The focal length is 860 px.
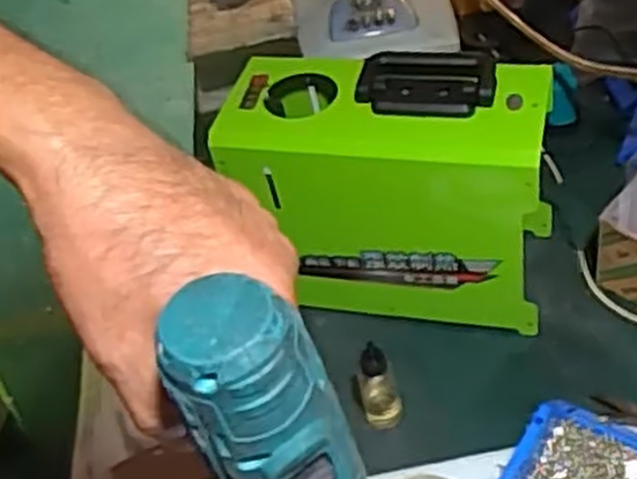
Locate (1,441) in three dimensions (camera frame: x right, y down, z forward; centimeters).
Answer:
(-60.4, 38.5, 175.2)

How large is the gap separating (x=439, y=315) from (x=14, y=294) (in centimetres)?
150.7

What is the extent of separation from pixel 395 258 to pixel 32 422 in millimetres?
1158

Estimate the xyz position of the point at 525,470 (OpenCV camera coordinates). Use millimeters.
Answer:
(174, 192, 714)

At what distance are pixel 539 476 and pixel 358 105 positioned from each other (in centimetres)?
35.8

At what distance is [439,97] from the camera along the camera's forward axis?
744 mm

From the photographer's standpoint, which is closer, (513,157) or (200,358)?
(200,358)

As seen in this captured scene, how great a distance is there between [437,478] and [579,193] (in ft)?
1.306

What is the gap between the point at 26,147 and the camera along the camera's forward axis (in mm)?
308

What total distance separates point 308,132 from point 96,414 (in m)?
0.966

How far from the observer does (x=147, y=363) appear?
12.85 inches

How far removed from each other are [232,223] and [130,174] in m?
0.045

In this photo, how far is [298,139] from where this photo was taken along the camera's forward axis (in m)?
0.771

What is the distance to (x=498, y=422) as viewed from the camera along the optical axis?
0.839 metres

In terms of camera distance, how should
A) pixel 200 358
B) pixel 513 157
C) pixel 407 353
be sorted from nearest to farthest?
pixel 200 358
pixel 513 157
pixel 407 353

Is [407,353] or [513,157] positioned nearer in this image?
[513,157]

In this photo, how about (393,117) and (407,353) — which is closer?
(393,117)

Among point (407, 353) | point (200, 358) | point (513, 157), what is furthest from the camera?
point (407, 353)

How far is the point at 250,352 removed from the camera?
0.881ft

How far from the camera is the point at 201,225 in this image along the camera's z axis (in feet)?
1.066

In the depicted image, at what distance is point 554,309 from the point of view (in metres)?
0.883

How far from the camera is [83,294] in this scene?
0.316 meters

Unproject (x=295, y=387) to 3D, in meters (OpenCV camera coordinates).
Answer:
(-0.007, 0.047, 0.283)
